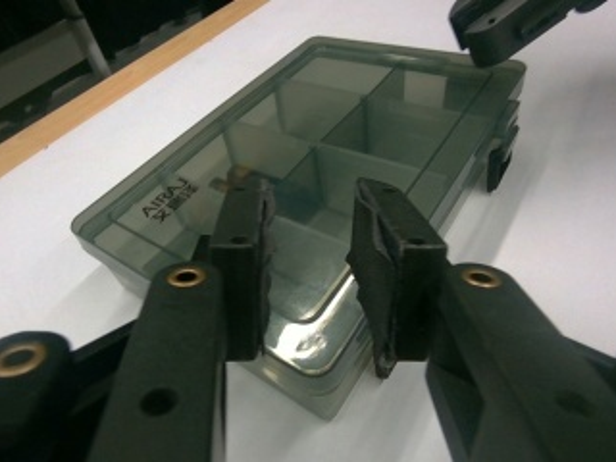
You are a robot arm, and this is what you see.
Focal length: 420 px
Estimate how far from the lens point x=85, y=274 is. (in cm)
22.0 centimeters.
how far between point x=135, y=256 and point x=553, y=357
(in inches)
5.8 inches.
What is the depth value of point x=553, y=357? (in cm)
5.9 centimeters.
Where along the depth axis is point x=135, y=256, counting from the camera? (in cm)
16.3 centimeters.
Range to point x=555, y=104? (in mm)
275 millimeters.
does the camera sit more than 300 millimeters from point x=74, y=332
Nope.
